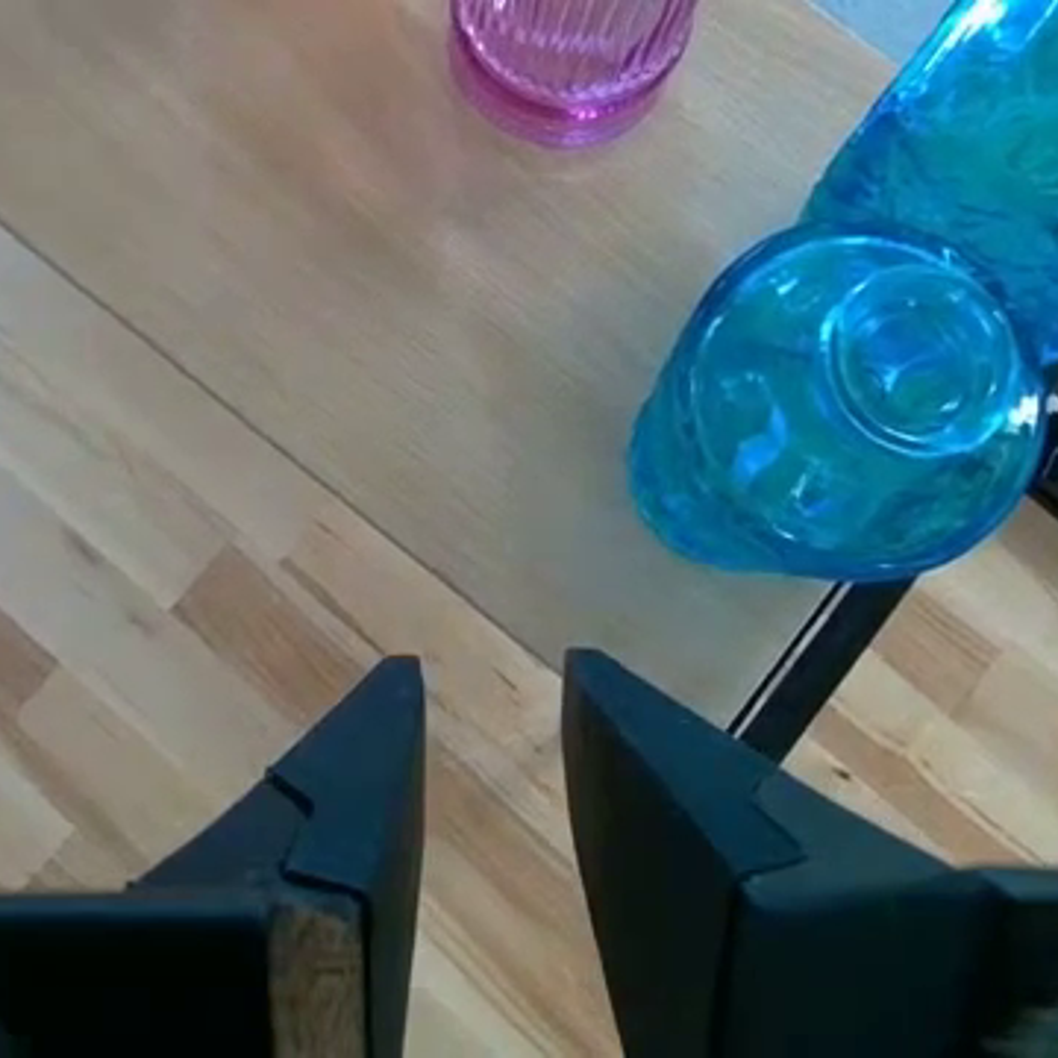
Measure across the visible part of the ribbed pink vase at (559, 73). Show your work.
Physical span ~ 5.6 cm
Edges: (456, 73), (668, 73)
Apparent span = 668 - 456 = 212 px
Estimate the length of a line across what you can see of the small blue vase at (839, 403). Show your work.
Physical span ~ 6.3 cm
Edges: (823, 577), (856, 229)
Apparent span = sqrt((856 - 823)**2 + (577 - 229)**2) = 350 px
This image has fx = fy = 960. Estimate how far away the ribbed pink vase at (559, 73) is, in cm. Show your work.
Depth = focal length * physical span / apparent span = 960 * 5.6 / 212 = 25.4 cm
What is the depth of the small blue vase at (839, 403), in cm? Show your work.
Depth = focal length * physical span / apparent span = 960 * 6.3 / 350 = 17.3 cm
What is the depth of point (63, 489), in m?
0.398
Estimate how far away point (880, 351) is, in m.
0.159
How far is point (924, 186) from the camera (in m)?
0.176
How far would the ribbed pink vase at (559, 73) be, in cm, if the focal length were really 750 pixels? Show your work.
Depth = focal length * physical span / apparent span = 750 * 5.6 / 212 = 19.8 cm
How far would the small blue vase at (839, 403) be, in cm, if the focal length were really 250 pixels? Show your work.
Depth = focal length * physical span / apparent span = 250 * 6.3 / 350 = 4.5 cm
